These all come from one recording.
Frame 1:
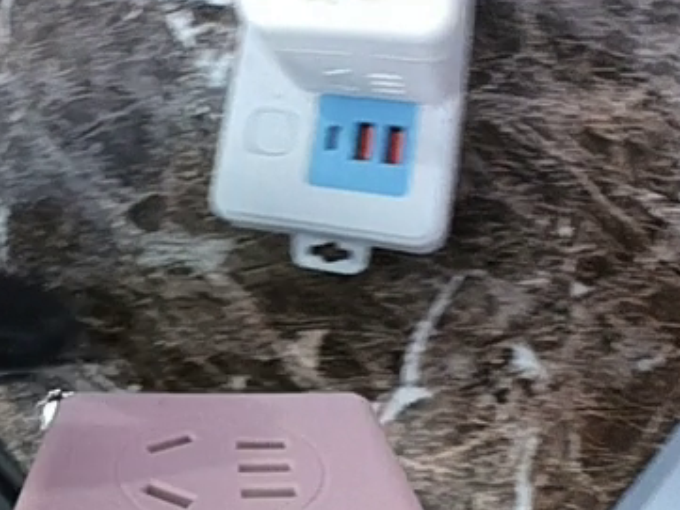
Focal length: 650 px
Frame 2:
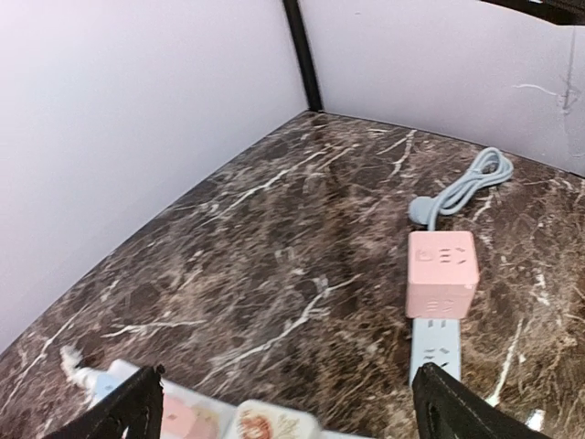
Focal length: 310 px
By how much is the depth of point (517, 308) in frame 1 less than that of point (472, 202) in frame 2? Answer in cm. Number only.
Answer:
17.1
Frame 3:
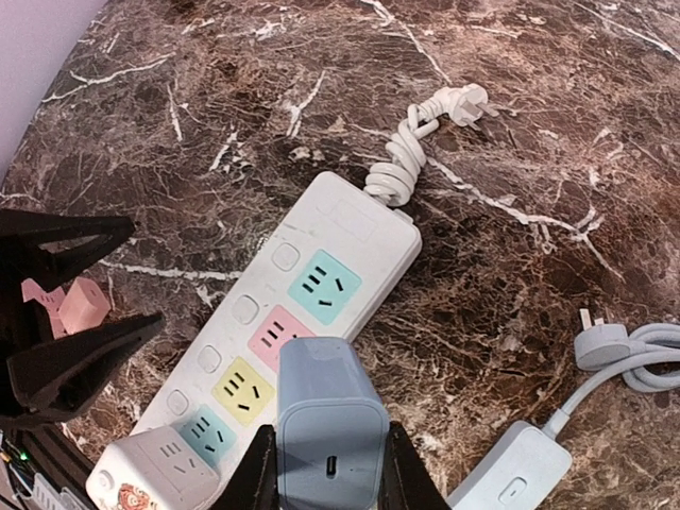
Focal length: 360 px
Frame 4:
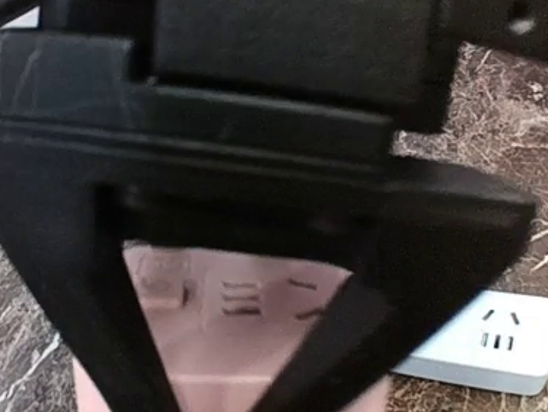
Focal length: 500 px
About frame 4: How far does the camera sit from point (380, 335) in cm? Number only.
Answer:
6.0
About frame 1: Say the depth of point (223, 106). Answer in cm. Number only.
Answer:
25.2
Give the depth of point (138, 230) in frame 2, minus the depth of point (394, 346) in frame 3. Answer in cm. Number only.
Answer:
35.7
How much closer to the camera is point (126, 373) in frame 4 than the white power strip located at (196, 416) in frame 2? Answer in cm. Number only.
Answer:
14.5
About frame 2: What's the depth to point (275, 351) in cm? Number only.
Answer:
31.4
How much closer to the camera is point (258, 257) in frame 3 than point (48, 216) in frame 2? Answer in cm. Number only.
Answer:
21.4
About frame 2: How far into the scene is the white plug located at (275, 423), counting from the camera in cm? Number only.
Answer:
17.7
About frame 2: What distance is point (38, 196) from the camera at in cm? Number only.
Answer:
42.1
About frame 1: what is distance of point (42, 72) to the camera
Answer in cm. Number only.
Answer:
27.2
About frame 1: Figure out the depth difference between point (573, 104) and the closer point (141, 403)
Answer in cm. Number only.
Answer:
12.0
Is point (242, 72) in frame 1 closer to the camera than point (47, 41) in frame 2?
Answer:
Yes
